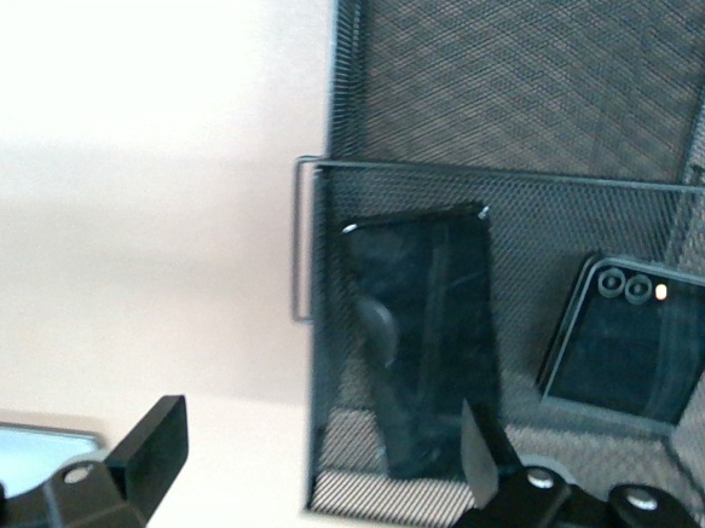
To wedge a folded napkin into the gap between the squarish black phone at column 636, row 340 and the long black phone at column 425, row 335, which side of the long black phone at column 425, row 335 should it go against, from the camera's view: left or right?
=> right
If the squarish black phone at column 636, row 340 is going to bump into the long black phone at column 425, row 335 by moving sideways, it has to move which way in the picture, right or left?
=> left
